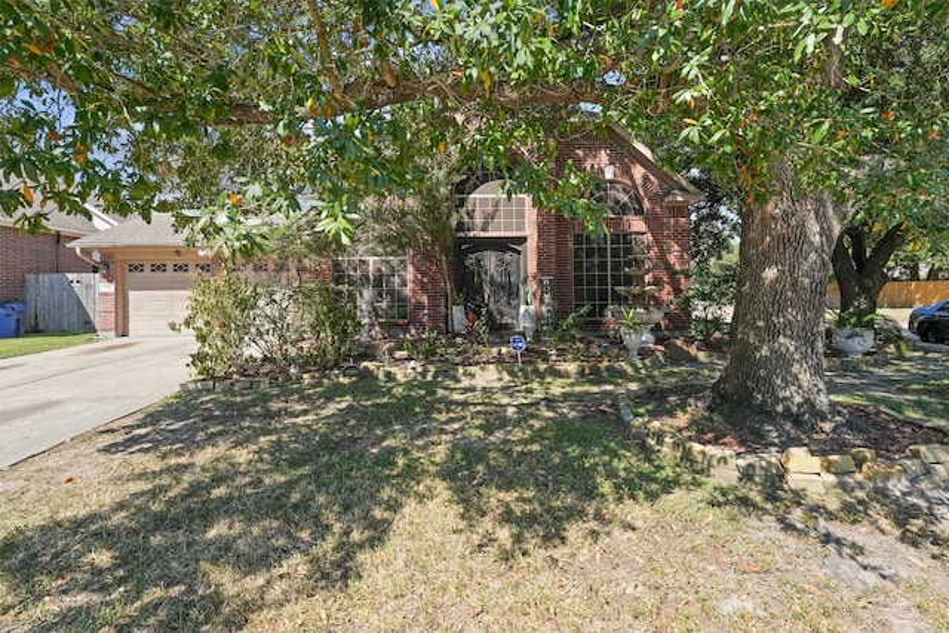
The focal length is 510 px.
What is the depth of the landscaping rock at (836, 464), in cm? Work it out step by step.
Endpoints: (820, 465), (855, 464)
Physical size ~ 28.0 cm
Apparent size = sqrt((855 - 820)**2 + (465 - 464)**2) = 35 px
Depth = focal length * physical size / apparent size = 510 * 28.0 / 35 = 408.0 cm
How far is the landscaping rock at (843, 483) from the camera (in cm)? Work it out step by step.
Endpoints: (822, 482), (865, 482)
Physical size ~ 32.8 cm
Apparent size = 865 - 822 = 43 px
Depth = focal length * physical size / apparent size = 510 * 32.8 / 43 = 389.0 cm
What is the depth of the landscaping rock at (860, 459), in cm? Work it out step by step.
Endpoints: (847, 453), (876, 453)
Physical size ~ 23.7 cm
Apparent size = 876 - 847 = 29 px
Depth = focal length * physical size / apparent size = 510 * 23.7 / 29 = 416.8 cm
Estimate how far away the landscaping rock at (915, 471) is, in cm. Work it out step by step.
Endpoints: (898, 466), (928, 466)
Physical size ~ 24.7 cm
Apparent size = 928 - 898 = 30 px
Depth = focal length * physical size / apparent size = 510 * 24.7 / 30 = 419.9 cm
